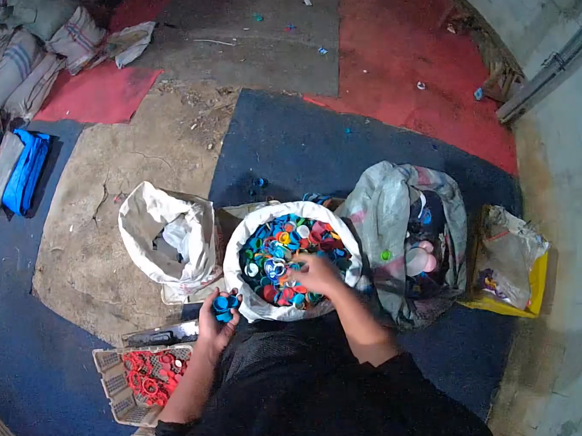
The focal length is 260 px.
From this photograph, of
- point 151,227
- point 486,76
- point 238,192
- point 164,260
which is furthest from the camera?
point 486,76

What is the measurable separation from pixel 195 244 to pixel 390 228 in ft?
1.910

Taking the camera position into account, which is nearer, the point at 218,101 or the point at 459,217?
the point at 459,217

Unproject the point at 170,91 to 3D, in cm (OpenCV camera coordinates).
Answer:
(-82.9, -91.3, 157.0)

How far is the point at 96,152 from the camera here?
1424mm

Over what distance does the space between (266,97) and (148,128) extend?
2.684 ft

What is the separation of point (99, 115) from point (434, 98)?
2.623 metres

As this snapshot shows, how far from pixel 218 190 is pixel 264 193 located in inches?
10.56

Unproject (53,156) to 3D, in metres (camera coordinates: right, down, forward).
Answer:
(-1.772, -0.495, 1.343)

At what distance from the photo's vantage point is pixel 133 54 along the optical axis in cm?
153.0

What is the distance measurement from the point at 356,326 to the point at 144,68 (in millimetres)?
2196

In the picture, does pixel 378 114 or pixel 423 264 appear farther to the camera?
pixel 378 114

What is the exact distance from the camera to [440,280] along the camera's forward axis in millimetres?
796

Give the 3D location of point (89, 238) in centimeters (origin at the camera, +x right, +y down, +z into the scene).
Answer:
(-131.8, 12.6, 135.7)

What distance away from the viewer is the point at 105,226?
55.27 inches

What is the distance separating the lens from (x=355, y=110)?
1665mm

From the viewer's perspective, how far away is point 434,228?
86.1 cm

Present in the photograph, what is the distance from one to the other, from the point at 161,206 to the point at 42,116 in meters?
2.054

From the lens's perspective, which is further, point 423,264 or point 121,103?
point 121,103

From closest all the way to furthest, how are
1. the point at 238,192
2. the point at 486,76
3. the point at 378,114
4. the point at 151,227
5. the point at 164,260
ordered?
the point at 164,260, the point at 151,227, the point at 238,192, the point at 378,114, the point at 486,76

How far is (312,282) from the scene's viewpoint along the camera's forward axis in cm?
55.6

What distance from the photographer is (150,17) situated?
5.472 ft

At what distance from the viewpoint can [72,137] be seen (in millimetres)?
1382
